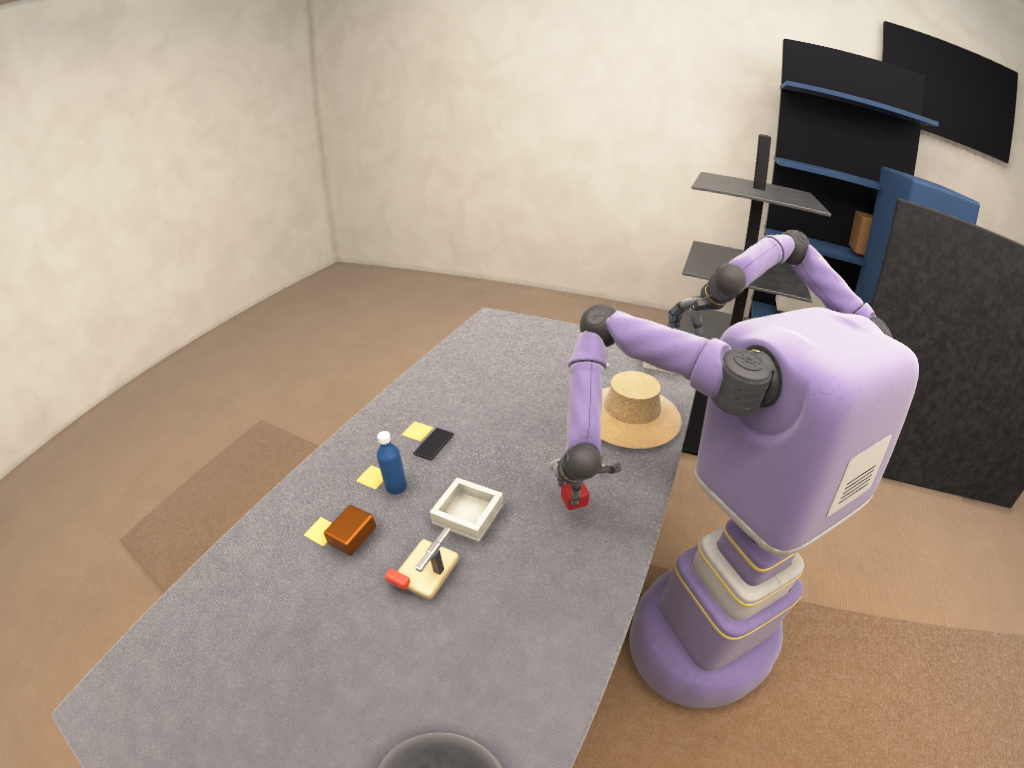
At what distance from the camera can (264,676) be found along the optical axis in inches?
28.94

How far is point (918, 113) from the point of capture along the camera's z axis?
183.4cm

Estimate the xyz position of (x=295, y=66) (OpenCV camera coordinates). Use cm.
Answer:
(-227.6, -333.8, 380.9)

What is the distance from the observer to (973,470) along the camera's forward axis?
5.805 ft

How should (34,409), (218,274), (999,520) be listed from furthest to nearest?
(218,274) → (34,409) → (999,520)

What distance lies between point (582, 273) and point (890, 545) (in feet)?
10.592

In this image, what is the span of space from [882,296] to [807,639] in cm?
154.9

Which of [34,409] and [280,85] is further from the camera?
[280,85]

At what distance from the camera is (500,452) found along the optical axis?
4.319 ft

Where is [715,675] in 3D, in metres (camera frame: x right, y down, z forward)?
(0.650, 0.931, 1.210)

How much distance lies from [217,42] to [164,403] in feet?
10.731

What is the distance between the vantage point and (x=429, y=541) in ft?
3.373

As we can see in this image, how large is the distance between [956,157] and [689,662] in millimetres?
3851

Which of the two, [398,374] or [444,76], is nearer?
[398,374]

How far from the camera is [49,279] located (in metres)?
2.285

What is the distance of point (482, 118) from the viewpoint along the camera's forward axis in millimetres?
3686

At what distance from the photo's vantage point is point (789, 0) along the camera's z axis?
7.029ft

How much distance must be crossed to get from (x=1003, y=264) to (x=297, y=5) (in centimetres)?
609.6

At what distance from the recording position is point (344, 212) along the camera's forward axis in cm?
488.4

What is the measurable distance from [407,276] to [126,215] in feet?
9.377

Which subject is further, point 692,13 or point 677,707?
point 692,13

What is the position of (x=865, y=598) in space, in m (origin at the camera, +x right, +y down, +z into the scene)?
(1.566, 0.950, 1.524)

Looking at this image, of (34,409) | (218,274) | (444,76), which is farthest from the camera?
(218,274)
